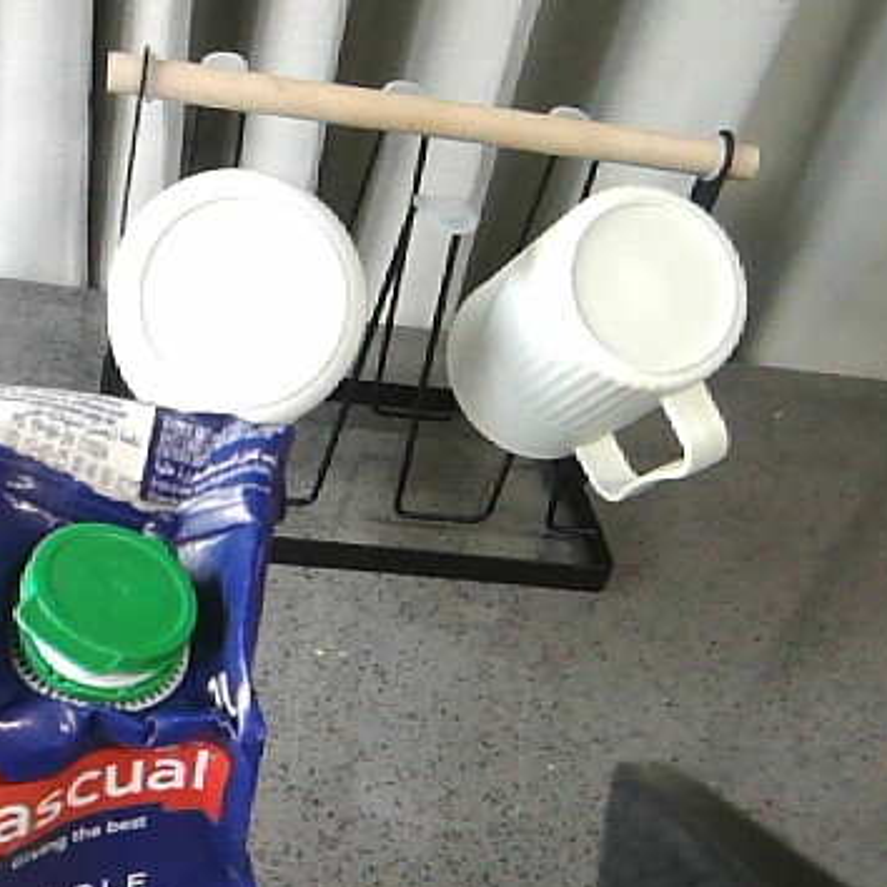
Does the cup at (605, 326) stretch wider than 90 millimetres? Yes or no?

yes

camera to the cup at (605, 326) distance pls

around 0.424 metres

